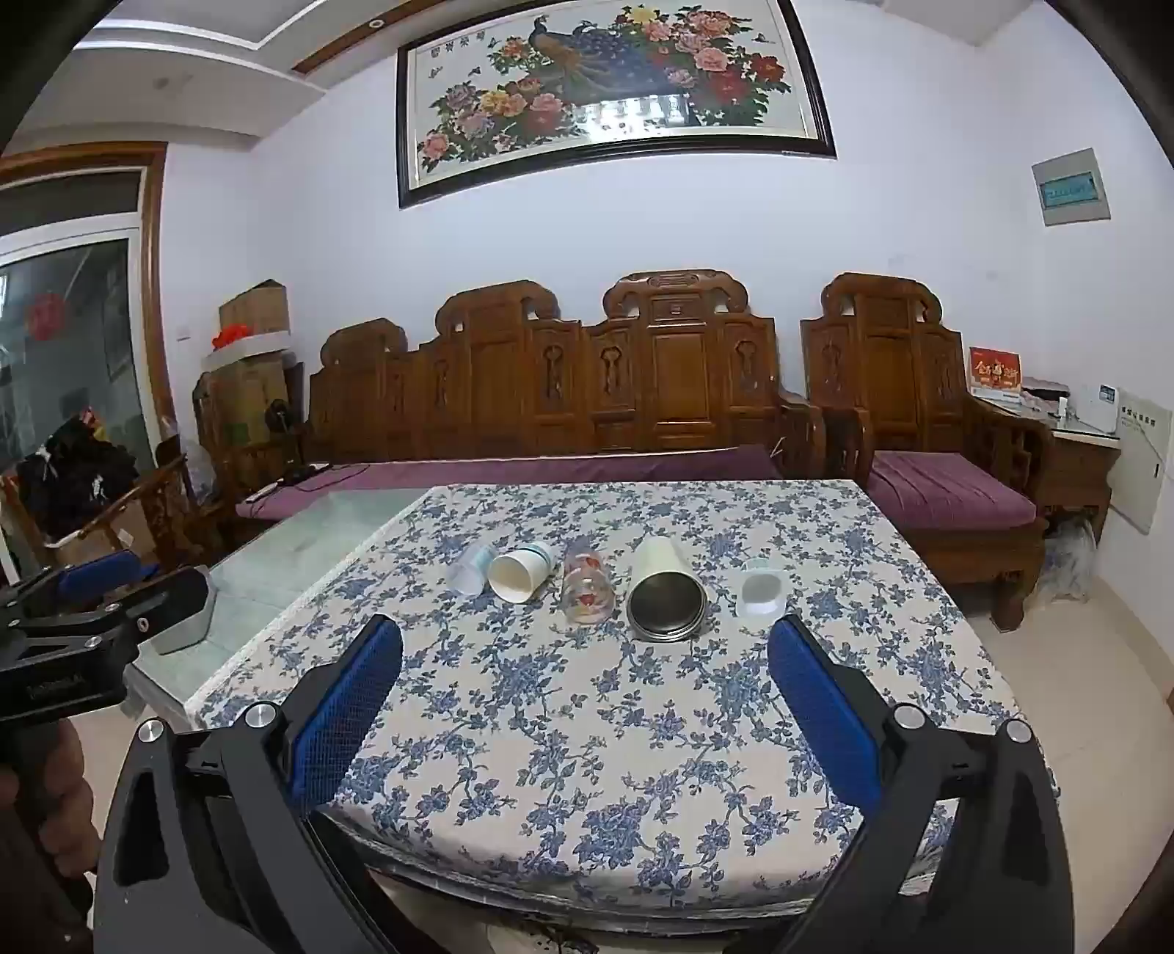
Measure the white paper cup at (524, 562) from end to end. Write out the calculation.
True size ~ 9.6 cm
Endpoints: (498, 594), (542, 542)
Apparent size = sqrt((542 - 498)**2 + (594 - 542)**2) = 68 px
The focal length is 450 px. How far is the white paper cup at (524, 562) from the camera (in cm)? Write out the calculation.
Depth = focal length * true size / apparent size = 450 * 9.6 / 68 = 63.5 cm
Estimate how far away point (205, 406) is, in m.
1.578
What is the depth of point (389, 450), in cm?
188.8
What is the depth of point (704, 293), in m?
1.469
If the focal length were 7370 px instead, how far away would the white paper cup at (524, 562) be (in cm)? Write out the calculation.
Depth = focal length * true size / apparent size = 7370 * 9.6 / 68 = 1040.5 cm
